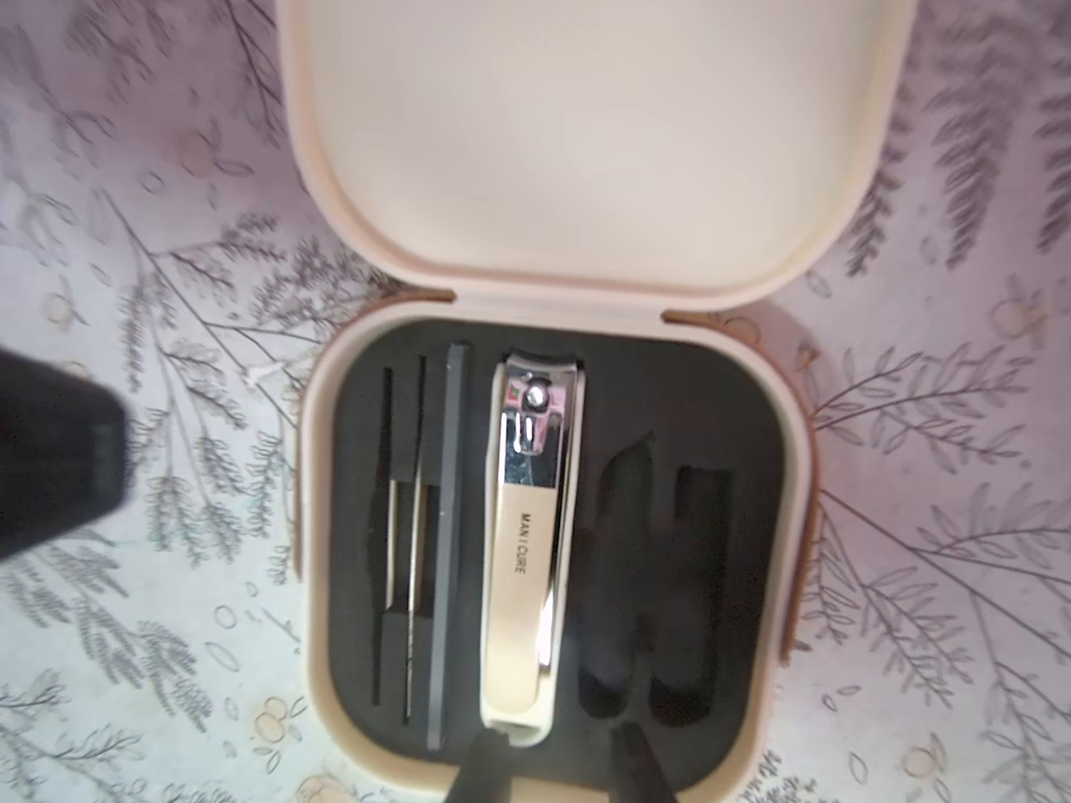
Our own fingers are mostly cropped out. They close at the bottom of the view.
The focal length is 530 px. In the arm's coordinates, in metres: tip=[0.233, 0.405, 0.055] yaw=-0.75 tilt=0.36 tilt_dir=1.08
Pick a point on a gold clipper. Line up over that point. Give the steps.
Gold clipper: pixel (530, 539)
Where the gripper would land: (572, 676)
Offset right in the picture ≈ -0.009 m
Offset up in the picture ≈ 0.033 m
Picture right, in the arm's axes = (cos(yaw), sin(yaw)) = (cos(-0.75), sin(-0.75)) = (0.732, -0.682)
Picture up, in the arm's axes = (-sin(yaw), cos(yaw)) = (0.682, 0.732)
Move = offset right × picture right + offset up × picture up = -0.009 × (0.732, -0.682) + 0.033 × (0.682, 0.732) = (0.016, 0.030) m
Goal = tip + move = (0.233, 0.405) + (0.016, 0.030) = (0.249, 0.435) m
Length of the move = √(0.016² + 0.030²) = 0.034 m
Already lined up (within 0.02 m)? 0.034 ≥ 0.02, so no
